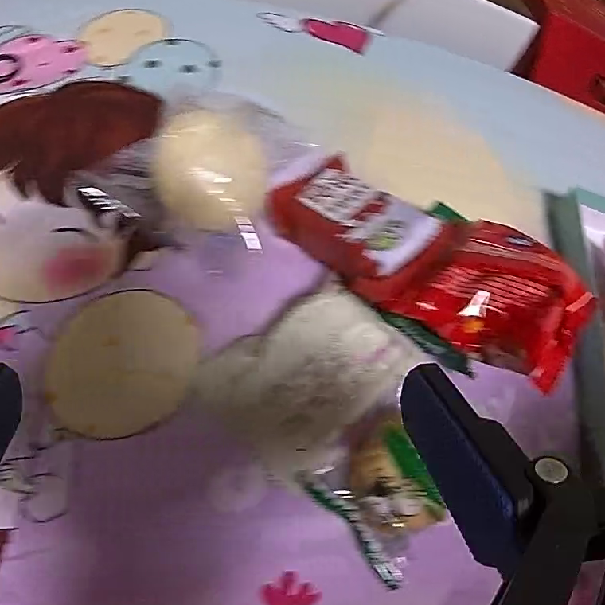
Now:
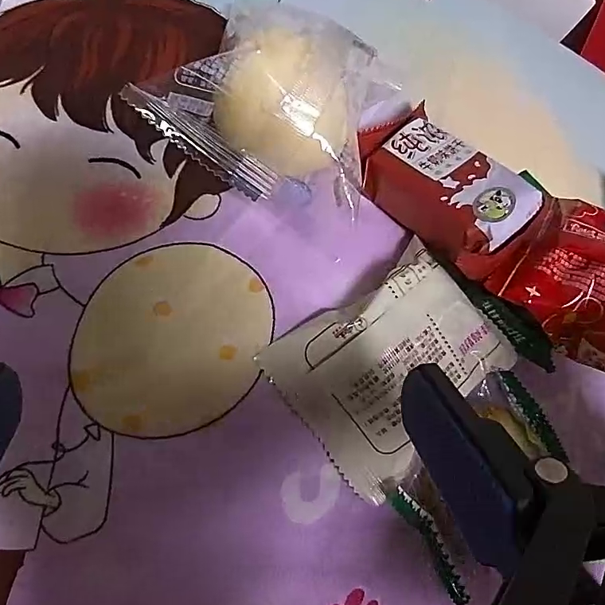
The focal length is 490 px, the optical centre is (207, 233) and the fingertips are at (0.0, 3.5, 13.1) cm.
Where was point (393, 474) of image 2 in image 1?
[309, 468]
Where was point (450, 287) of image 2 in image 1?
[359, 310]
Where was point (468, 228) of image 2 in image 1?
[358, 258]
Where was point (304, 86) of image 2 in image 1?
[214, 160]
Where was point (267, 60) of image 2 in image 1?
[183, 142]
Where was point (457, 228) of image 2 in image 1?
[352, 259]
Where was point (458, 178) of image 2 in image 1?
[357, 217]
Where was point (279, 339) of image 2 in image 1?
[207, 361]
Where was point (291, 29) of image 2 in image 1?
[205, 113]
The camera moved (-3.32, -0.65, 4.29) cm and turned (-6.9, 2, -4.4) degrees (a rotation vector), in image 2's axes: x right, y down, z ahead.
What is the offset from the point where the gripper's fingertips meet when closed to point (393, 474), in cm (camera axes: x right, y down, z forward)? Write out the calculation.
Match in image 1: (309, 468)
Lens distortion: too large to triangulate
Depth ≈ 13.6 cm
Right of the camera ≈ 6.0 cm
Down from the camera ≈ 7.8 cm
From the fingertips = (right, down, depth) − fingertips = (6.0, 7.8, 13.6) − (0.0, 3.5, 13.1) = (6.0, 4.3, 0.5) cm
Between the fingers? no
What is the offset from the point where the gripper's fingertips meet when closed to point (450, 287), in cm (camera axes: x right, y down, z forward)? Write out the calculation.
Match in image 1: (359, 310)
Lens distortion: too large to triangulate
Depth ≈ 16.0 cm
Right of the camera ≈ 8.8 cm
Down from the camera ≈ 2.0 cm
From the fingertips = (right, down, depth) − fingertips = (8.8, 2.0, 16.0) − (0.0, 3.5, 13.1) = (8.8, -1.5, 2.9) cm
Between the fingers? no
